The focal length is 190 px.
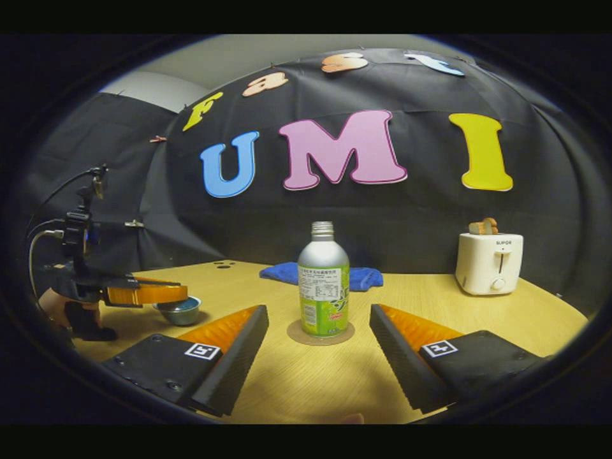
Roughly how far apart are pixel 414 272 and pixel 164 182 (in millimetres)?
1014

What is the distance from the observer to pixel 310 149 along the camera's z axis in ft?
1.714

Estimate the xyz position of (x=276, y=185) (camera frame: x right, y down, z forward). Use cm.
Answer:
(-9.4, -15.7, 59.3)

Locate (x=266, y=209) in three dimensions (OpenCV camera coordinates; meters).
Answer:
(-0.132, -0.076, 0.629)

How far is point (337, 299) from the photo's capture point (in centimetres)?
21.1

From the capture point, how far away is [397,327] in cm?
9.5

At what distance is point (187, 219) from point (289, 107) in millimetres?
655

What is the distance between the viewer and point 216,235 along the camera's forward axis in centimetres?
75.2

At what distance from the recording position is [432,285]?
0.363m

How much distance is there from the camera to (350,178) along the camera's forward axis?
0.504 metres

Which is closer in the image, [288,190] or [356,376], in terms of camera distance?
[356,376]

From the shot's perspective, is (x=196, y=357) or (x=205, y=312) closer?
(x=196, y=357)

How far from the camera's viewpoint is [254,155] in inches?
23.43

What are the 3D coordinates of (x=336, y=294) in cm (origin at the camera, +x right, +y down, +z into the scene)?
(3.5, 8.5, 21.0)

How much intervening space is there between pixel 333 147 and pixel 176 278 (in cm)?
65.4

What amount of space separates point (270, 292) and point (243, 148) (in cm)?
54.4

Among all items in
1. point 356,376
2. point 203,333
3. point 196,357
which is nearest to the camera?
point 196,357

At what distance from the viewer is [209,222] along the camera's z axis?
0.753 m

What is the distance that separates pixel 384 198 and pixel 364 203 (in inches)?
2.31

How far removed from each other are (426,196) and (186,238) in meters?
0.924

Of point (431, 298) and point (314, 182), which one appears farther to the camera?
point (314, 182)

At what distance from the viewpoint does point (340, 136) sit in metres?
0.480

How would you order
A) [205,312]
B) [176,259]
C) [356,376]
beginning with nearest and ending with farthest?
[356,376]
[205,312]
[176,259]
